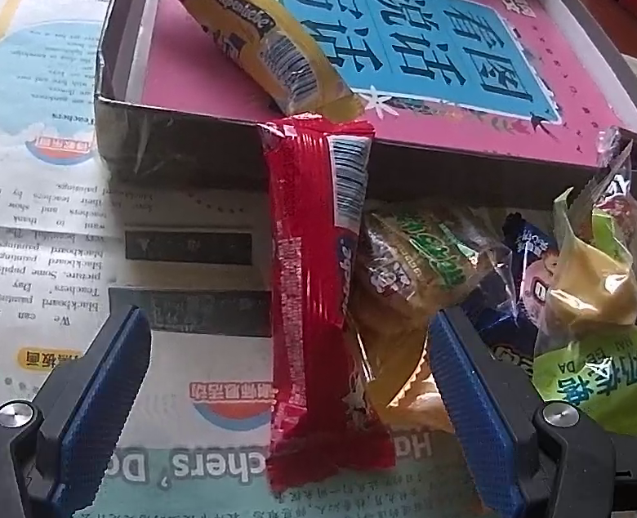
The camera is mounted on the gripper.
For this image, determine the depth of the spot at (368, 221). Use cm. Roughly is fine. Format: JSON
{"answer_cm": 17}
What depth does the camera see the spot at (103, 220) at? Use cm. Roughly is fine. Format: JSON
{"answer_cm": 16}
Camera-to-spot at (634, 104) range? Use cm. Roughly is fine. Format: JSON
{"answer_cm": 27}
